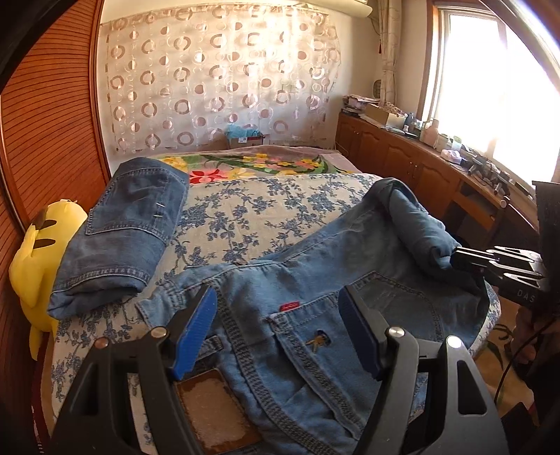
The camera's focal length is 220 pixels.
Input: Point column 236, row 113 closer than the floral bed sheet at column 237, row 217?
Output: nope
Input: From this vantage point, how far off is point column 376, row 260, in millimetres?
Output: 245
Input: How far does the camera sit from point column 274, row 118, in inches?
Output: 74.5
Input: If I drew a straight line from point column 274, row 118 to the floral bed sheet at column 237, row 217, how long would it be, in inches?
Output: 74.6
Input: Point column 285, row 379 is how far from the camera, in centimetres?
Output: 14.0
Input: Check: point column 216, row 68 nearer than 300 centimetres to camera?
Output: yep
